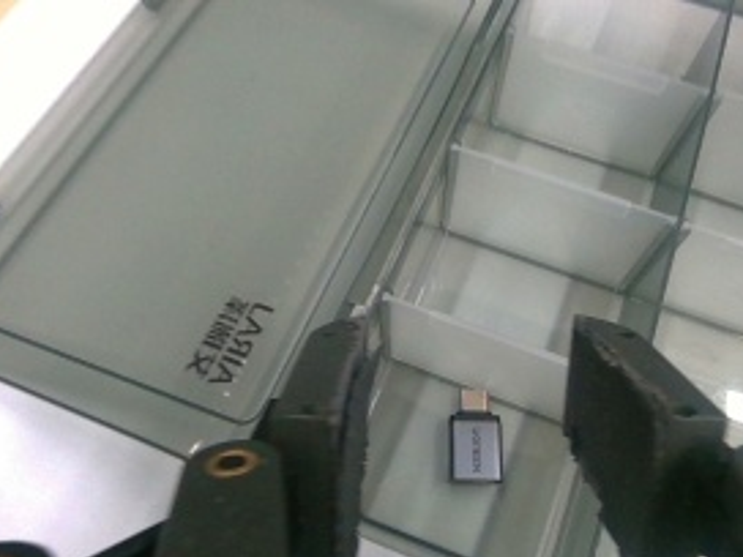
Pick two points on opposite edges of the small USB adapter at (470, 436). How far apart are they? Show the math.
Physical size ≈ 1.5 cm
Opposite edges: (449, 436), (501, 436)
Size in the image = 501 - 449 = 52 px
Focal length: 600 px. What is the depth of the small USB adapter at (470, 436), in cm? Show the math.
Depth = focal length · physical size / size in the image = 600 · 1.5 / 52 = 17.3 cm
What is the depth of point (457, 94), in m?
0.18
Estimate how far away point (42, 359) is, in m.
0.17
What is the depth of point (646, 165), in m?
0.20
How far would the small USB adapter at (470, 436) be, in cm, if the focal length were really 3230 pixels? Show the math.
Depth = focal length · physical size / size in the image = 3230 · 1.5 / 52 = 93.2 cm
